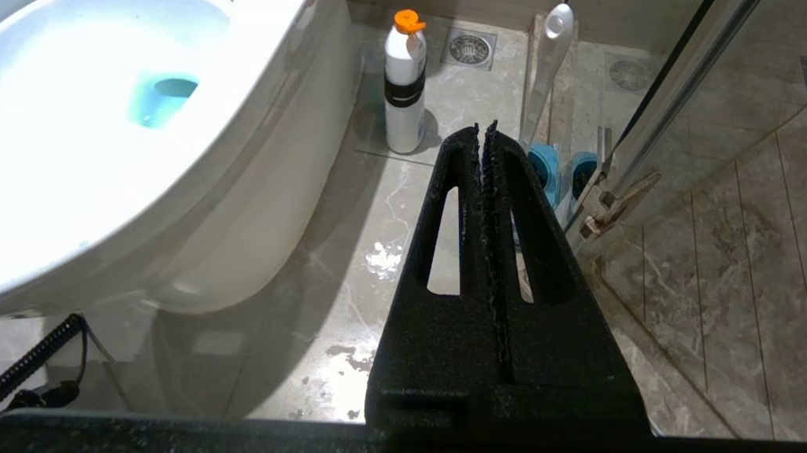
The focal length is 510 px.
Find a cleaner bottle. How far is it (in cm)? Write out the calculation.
Location: (405, 93)
Endpoints: (384, 80), (425, 81)
Size in the image = √((425 - 384)² + (81 - 80)²) = 41 px
Real size ≈ 6.1 cm
Distance = focal length × real size / size in the image = 510 × 6.1 / 41 = 75.9 cm
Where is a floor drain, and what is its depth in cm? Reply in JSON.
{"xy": [468, 49], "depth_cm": 101.3}
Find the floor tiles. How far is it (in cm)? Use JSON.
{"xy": [364, 218], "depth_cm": 80.5}
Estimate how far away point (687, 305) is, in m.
0.738
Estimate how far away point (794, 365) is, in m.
0.705
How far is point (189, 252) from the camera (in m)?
0.480
